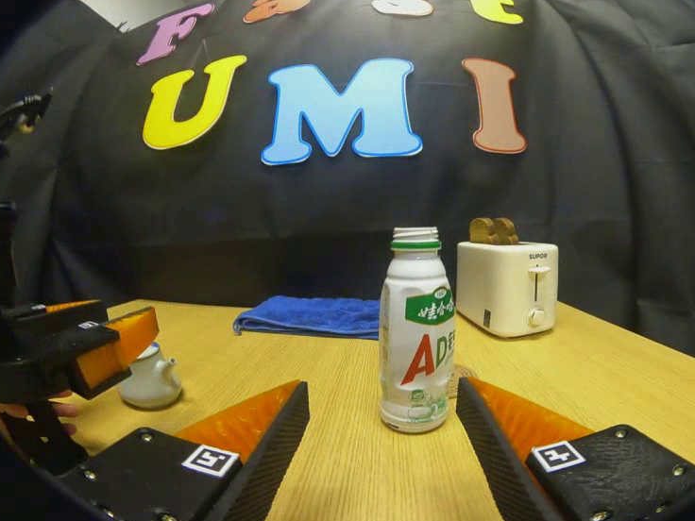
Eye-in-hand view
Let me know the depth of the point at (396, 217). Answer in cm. I'd say 61.3cm.
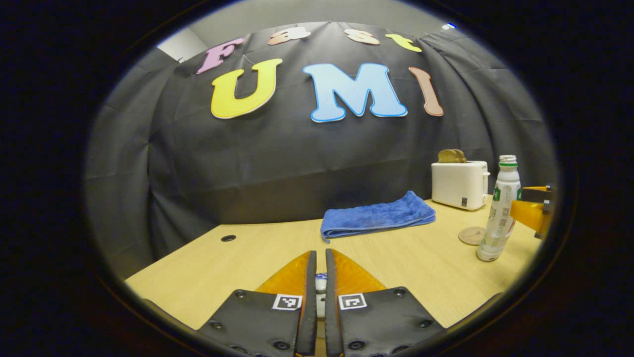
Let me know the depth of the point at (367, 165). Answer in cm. I'd say 53.2cm.
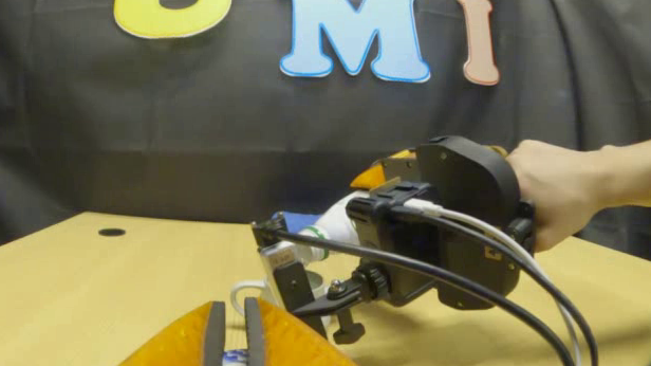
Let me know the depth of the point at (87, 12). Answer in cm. I'd say 58.1cm.
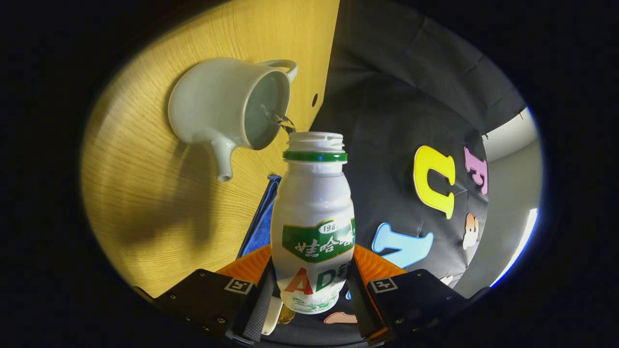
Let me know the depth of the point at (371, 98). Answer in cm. I'd say 51.5cm.
